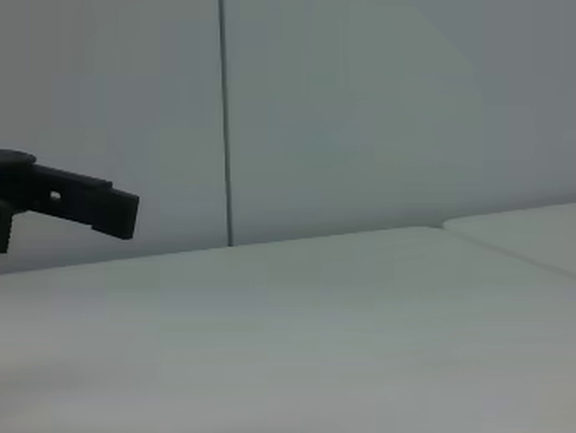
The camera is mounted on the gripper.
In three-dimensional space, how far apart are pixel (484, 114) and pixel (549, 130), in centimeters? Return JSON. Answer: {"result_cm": 8.0}
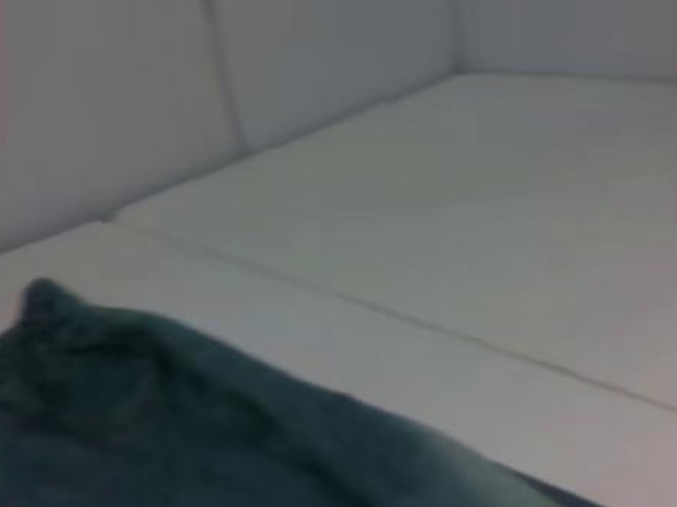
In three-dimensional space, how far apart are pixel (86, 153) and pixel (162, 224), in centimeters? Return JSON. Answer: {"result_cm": 12.0}
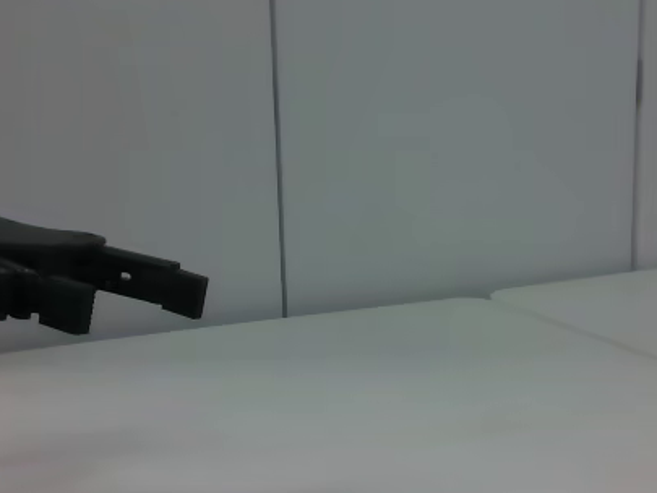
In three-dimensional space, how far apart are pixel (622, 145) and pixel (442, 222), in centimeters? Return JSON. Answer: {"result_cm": 21.6}
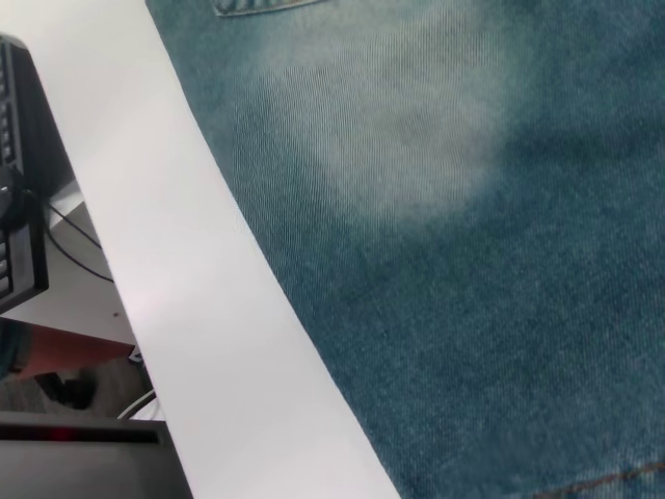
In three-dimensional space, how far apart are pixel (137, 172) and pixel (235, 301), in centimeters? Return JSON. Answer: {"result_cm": 9.5}
